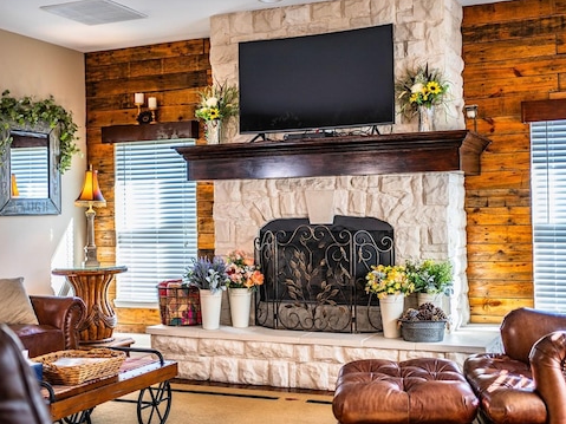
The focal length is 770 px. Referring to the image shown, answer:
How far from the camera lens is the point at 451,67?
5.54m

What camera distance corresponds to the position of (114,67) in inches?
286

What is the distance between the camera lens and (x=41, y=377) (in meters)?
3.49

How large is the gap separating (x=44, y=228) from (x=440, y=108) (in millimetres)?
3630

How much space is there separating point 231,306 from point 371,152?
61.6 inches

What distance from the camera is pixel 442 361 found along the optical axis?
13.1 feet

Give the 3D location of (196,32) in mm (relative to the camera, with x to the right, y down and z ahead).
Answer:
(-747, -1556, 6644)

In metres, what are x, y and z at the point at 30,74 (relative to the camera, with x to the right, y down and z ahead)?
(-2.19, -1.19, 6.70)

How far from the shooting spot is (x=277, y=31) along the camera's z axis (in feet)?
19.3

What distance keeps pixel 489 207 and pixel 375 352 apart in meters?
1.48

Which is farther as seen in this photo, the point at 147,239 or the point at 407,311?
the point at 147,239

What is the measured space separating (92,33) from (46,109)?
0.78 metres

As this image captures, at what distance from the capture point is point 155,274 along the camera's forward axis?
280 inches

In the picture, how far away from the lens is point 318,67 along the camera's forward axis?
5.74 meters

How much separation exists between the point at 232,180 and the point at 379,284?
1.47 m

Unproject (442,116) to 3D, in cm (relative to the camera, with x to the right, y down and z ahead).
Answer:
(113, -68, 540)

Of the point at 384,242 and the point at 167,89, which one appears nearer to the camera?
the point at 384,242

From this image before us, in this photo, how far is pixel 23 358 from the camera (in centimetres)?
104

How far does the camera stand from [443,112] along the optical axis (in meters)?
5.41

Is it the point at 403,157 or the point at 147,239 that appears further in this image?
the point at 147,239

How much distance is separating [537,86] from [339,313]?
2213 mm
